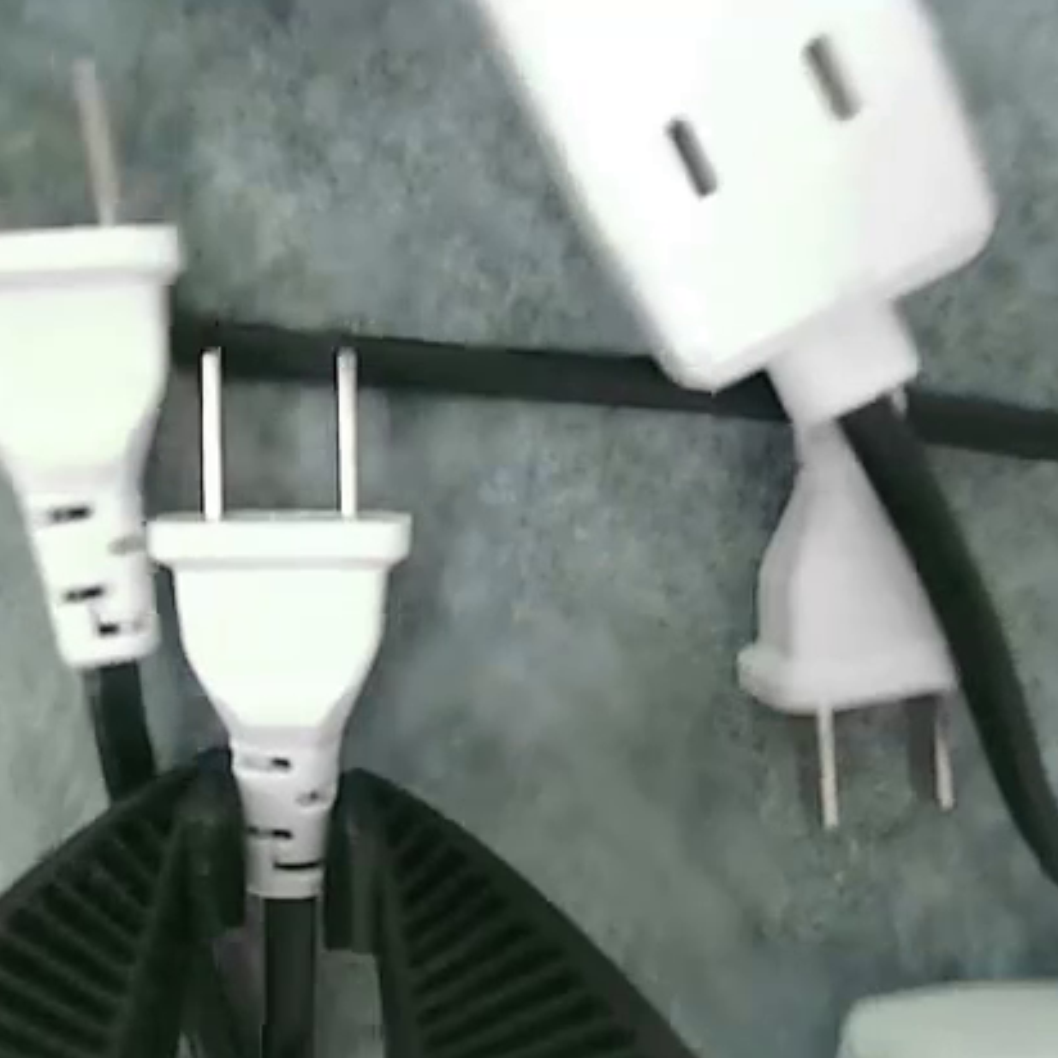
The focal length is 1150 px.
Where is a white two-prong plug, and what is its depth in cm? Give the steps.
Location: (281, 594)
Edges: (176, 591), (379, 644)
Size in the image = √((379 − 176)² + (644 − 591)²) = 210 px
Physical size ≈ 2.0 cm
Distance = focal length × physical size ÷ size in the image = 1150 × 2.0 ÷ 210 = 11.0 cm
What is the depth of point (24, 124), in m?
0.115
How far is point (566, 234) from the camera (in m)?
0.122
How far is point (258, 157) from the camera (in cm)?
11.8
